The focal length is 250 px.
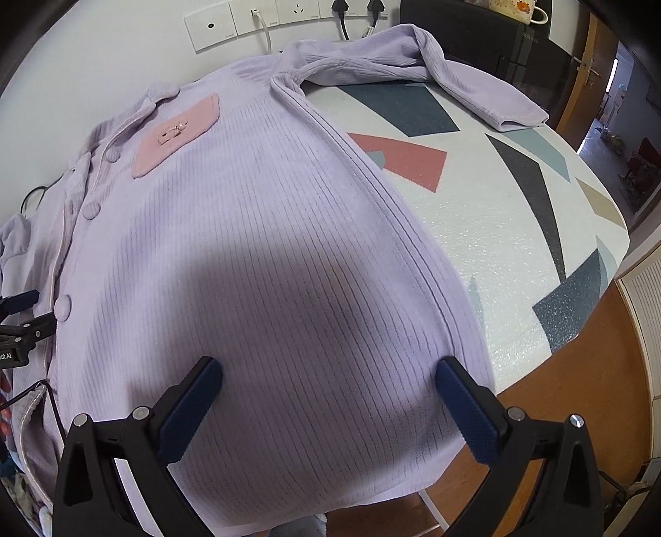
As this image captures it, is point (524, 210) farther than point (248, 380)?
Yes

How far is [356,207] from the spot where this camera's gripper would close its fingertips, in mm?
77

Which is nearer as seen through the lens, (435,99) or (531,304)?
(531,304)

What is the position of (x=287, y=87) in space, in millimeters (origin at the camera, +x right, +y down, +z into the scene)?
(-36, -188, 191)

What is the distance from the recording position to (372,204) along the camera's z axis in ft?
0.424

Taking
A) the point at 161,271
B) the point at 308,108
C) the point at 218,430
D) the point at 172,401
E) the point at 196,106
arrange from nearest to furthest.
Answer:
the point at 172,401
the point at 218,430
the point at 161,271
the point at 308,108
the point at 196,106

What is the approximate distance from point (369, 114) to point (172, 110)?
0.860 feet

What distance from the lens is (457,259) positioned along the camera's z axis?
0.128 metres

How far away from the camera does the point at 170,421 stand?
2.44 inches

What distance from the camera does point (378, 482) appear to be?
0.278 ft

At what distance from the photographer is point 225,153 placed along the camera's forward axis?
6.45 inches

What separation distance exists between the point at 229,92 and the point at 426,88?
23.2 centimetres

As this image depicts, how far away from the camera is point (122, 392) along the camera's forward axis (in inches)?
3.99

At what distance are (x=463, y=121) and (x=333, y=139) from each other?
15.1 centimetres

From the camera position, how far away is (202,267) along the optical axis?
0.408ft

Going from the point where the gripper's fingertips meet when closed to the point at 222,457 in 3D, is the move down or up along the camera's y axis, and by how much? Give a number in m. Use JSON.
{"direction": "down", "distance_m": 0.044}

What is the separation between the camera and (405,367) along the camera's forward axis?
0.098m

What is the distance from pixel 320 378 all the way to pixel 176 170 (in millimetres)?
181

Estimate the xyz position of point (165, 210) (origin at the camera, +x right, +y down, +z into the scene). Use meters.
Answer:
(-0.109, -0.048, 0.145)

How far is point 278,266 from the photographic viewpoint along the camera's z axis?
0.398 feet

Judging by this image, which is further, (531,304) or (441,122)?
(441,122)

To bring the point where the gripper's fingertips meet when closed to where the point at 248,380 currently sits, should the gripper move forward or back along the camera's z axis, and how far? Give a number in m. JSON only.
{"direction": "back", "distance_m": 0.027}

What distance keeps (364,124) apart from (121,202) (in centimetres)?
22.0

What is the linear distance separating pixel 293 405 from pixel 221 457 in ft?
0.148

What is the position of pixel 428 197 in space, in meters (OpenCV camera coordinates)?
(0.066, -0.054, 0.147)

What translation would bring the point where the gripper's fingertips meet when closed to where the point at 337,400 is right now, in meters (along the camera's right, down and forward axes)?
(0.004, 0.012, -0.033)

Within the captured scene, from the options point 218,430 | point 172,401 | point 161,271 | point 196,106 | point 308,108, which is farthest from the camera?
point 196,106
